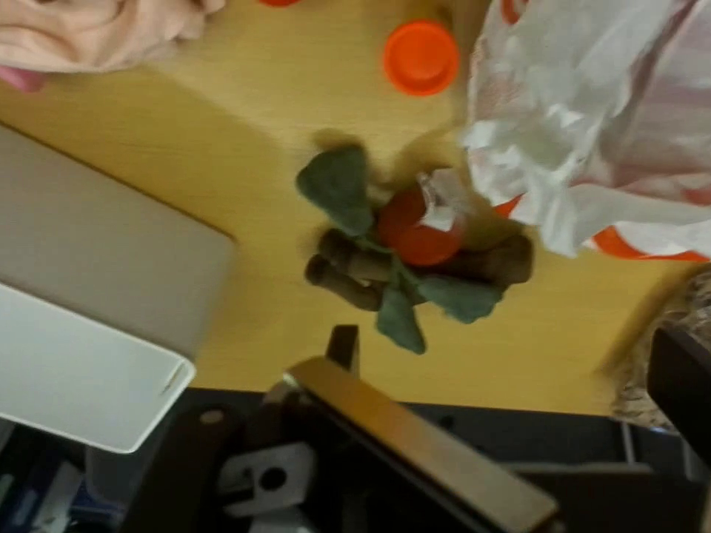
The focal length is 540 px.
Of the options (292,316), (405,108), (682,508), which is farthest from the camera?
(292,316)

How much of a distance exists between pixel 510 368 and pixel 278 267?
340 mm

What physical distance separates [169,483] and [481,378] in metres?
0.710

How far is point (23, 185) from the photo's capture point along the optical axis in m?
0.513

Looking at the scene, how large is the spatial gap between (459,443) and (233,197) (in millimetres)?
509

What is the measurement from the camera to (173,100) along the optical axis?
492mm

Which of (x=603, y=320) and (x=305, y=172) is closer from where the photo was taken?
(x=305, y=172)

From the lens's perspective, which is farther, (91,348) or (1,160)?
(91,348)

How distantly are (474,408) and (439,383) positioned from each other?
8.9 centimetres

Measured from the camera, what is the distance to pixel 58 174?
0.537m

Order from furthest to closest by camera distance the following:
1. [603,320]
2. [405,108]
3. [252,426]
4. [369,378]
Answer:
[369,378]
[603,320]
[405,108]
[252,426]

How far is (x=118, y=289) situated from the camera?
0.503 meters

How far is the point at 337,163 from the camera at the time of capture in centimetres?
49.2

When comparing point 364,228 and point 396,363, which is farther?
point 396,363

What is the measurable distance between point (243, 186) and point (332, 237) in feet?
0.335

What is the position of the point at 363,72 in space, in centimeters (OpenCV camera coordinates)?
(0.7, -15.5, 43.8)

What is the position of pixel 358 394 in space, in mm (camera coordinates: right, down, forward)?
(1, 25, 105)

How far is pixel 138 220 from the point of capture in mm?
555

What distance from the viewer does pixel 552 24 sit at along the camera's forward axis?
0.290 metres

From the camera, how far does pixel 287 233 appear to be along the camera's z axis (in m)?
0.596

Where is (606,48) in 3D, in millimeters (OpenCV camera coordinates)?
(138, -121, 290)

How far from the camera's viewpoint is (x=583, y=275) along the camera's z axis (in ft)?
1.845

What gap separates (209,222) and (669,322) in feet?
1.657
